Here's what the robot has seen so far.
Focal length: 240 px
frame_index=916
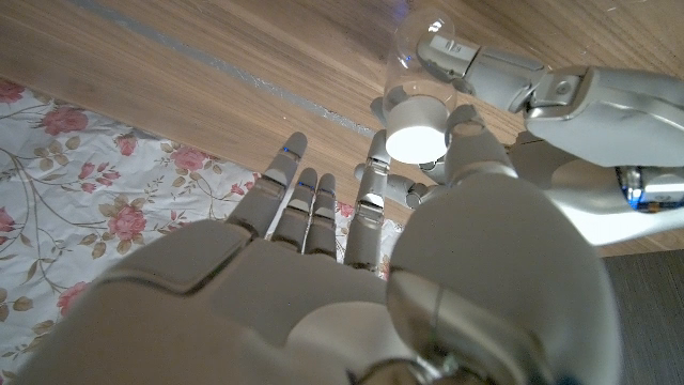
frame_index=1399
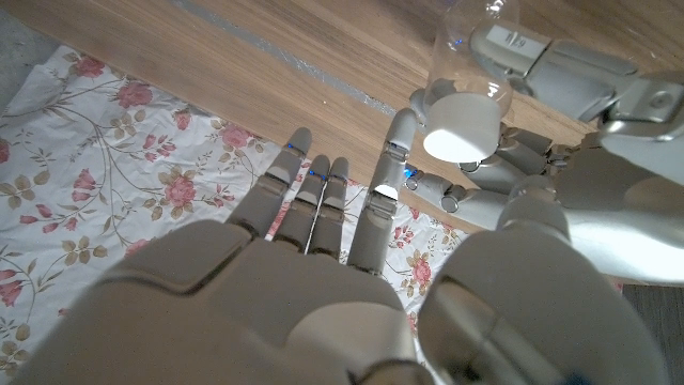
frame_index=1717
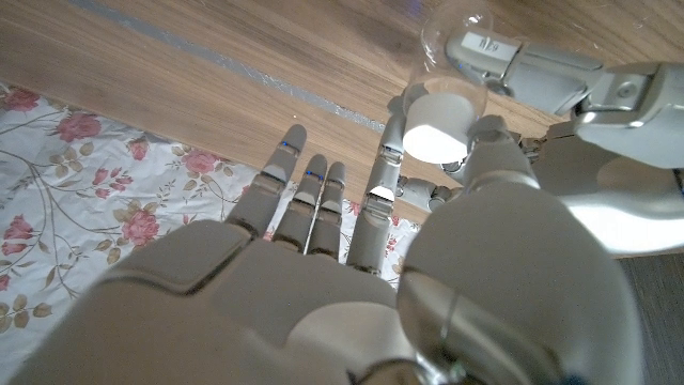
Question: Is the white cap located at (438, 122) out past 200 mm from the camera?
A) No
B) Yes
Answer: A

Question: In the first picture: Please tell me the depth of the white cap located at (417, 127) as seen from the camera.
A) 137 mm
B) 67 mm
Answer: A

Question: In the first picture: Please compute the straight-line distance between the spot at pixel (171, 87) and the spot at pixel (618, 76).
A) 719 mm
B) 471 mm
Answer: B

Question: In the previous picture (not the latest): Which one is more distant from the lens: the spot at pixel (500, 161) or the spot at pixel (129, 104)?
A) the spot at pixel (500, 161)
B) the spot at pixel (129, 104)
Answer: B

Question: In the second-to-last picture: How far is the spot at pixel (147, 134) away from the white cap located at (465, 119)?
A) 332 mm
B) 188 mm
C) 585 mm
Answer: C

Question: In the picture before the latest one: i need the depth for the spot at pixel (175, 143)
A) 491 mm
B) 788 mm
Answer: A

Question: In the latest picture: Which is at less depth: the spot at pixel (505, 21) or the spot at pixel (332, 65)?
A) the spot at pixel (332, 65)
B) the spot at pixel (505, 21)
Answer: B

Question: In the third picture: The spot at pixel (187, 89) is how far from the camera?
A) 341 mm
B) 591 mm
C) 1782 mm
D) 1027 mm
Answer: A

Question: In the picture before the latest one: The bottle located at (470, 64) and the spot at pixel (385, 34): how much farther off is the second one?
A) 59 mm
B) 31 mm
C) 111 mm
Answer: C

